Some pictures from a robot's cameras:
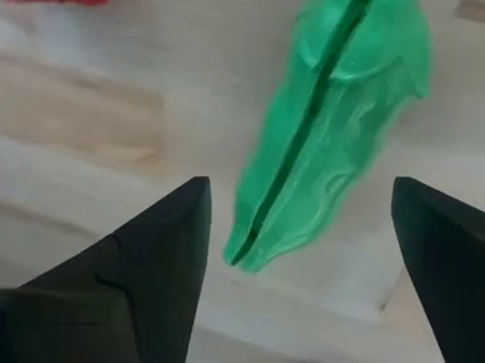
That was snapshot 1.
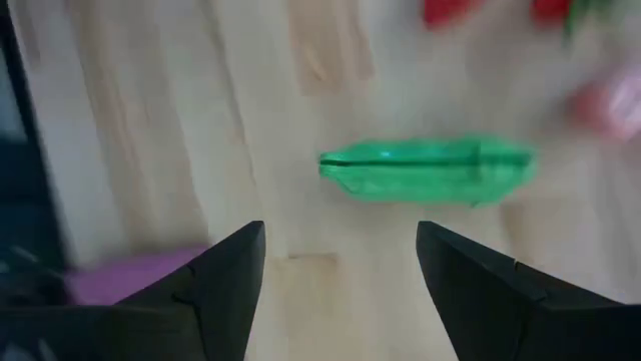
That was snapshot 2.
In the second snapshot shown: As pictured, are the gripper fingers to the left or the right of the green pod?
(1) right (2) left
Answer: 2
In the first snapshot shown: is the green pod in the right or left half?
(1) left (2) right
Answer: 2
